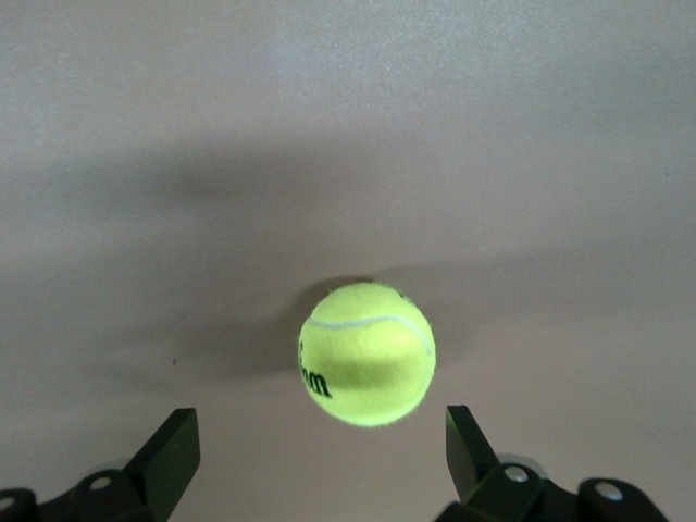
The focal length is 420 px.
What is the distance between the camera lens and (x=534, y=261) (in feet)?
0.752

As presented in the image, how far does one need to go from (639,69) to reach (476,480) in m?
0.200

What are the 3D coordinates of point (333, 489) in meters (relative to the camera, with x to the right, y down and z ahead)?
(-0.012, 0.154, 0.283)

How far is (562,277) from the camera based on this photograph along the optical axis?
9.18 inches

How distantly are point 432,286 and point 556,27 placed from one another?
137 millimetres

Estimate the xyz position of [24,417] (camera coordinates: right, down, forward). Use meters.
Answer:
(-0.199, 0.094, 0.255)

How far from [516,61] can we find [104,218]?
0.708 feet

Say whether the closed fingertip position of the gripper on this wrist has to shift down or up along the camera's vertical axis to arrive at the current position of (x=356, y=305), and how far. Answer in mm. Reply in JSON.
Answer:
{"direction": "up", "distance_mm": 41}

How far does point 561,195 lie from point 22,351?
0.311 m

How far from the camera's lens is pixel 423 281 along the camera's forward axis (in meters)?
0.232

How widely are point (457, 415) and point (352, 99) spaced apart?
0.145m

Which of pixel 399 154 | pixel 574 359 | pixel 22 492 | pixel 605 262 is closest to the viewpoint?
pixel 22 492

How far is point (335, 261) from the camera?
226mm

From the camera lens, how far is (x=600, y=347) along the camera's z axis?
0.819ft

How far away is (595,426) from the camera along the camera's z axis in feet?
0.889

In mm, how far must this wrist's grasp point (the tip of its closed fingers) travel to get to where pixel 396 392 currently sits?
36

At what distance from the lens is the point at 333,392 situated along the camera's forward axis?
184 millimetres

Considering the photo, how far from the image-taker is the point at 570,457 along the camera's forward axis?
0.916 feet

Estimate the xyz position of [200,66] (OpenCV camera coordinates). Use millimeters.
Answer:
(-69, -90, 191)

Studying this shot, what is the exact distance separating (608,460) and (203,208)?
11.97 inches

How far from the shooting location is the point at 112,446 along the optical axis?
0.265m

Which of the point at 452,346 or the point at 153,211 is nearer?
the point at 153,211

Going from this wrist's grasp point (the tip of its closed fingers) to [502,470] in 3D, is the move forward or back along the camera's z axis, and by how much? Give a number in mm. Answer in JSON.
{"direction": "back", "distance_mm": 57}

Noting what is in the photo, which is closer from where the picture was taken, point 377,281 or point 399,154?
point 399,154

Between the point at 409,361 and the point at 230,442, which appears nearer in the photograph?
the point at 409,361

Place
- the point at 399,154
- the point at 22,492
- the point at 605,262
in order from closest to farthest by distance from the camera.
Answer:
the point at 22,492 < the point at 399,154 < the point at 605,262

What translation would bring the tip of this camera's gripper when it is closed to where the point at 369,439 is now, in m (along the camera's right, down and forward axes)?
(0.023, 0.054, 0.105)
